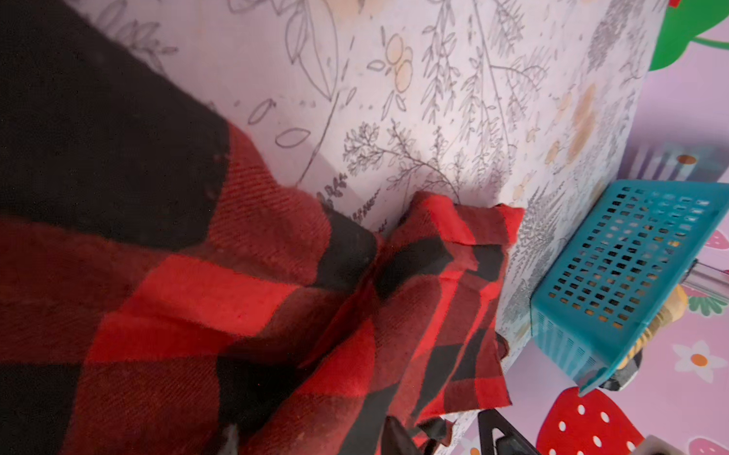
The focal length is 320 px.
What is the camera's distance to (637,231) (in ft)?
1.414

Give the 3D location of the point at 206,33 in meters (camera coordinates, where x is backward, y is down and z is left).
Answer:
(-0.069, -0.040, 0.035)

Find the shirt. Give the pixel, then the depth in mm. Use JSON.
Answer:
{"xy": [162, 320], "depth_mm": 72}

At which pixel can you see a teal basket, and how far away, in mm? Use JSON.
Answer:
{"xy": [631, 270], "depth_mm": 415}

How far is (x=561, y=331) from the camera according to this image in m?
0.433

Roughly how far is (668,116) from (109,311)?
0.555m

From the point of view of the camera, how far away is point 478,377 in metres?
0.253

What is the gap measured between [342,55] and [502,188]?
6.56 inches

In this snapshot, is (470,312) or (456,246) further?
(470,312)

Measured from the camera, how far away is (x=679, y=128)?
0.439 m

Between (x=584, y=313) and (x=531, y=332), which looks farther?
(x=531, y=332)

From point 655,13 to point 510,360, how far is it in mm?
491

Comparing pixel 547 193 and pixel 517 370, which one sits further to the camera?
pixel 517 370

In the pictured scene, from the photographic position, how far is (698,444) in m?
0.566

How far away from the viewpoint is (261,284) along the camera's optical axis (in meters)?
0.080

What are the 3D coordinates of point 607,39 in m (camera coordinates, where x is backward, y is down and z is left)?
(-0.249, -0.114, -0.156)

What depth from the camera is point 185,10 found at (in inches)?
2.56

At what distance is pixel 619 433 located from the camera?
59.9 centimetres

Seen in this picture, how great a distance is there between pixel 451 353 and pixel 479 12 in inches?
5.98
